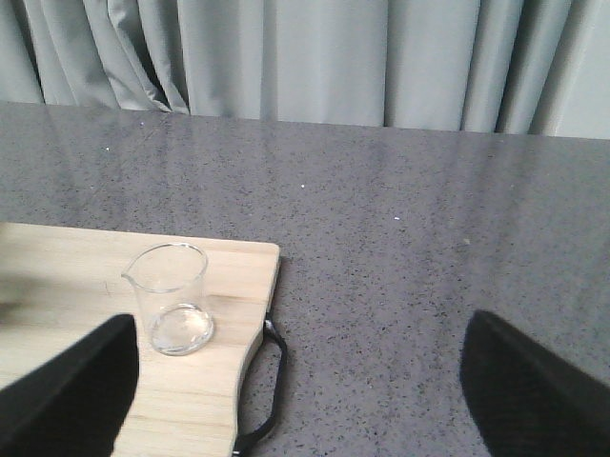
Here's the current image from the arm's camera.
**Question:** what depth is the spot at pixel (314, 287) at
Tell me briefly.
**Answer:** Looks like 395 mm.

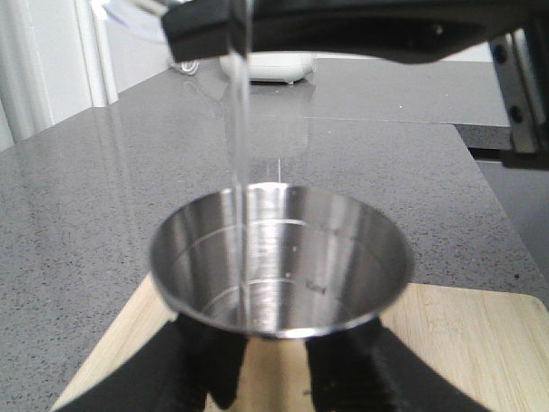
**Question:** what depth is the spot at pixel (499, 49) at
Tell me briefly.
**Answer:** Looks like 104 mm.

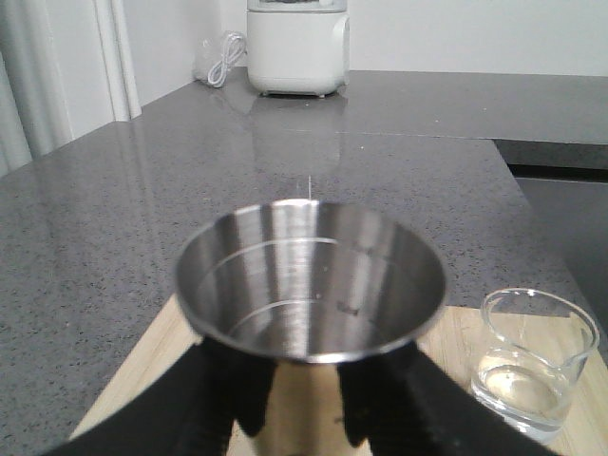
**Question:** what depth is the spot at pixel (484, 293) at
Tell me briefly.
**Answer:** Looks like 368 mm.

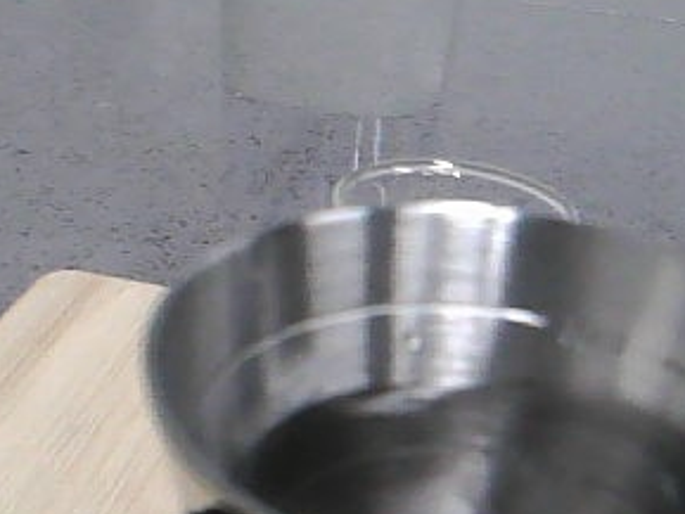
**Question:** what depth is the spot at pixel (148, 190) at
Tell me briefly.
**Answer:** Looks like 421 mm.

